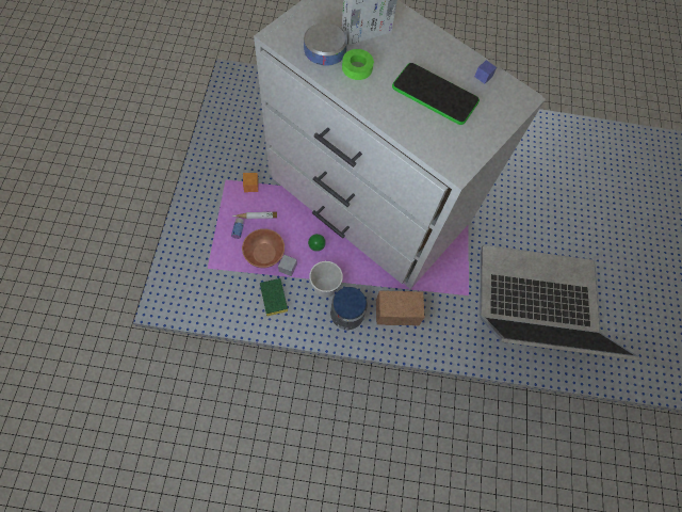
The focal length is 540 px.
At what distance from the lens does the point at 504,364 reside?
4.476 ft

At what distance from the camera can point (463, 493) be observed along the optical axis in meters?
1.825

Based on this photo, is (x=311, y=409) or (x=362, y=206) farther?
(x=311, y=409)

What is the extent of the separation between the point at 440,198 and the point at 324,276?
50.0 cm

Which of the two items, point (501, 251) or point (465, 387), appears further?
point (465, 387)

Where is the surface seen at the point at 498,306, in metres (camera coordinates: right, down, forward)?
(0.413, 0.133, 1.413)

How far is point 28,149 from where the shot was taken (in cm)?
226.5

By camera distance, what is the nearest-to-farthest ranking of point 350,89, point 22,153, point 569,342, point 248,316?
point 350,89 < point 569,342 < point 248,316 < point 22,153

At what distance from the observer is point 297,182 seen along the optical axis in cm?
142.0

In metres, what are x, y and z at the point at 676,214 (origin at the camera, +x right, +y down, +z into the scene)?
(0.982, -0.120, 1.576)

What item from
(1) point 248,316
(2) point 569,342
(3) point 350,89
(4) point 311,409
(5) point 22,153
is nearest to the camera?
(3) point 350,89

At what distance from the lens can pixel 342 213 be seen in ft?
4.468

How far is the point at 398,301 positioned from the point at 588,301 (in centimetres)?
52.8

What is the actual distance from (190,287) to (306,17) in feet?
2.349

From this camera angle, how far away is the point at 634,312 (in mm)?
1444

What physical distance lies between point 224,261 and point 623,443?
155.6 cm

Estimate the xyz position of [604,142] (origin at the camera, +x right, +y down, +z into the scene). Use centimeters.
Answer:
(81.8, -35.2, 166.8)

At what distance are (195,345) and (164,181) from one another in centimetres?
71.8

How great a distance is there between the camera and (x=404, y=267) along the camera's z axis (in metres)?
1.331

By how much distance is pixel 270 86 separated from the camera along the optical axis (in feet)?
3.798

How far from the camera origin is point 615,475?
6.164 feet

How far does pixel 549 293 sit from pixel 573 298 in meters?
0.067
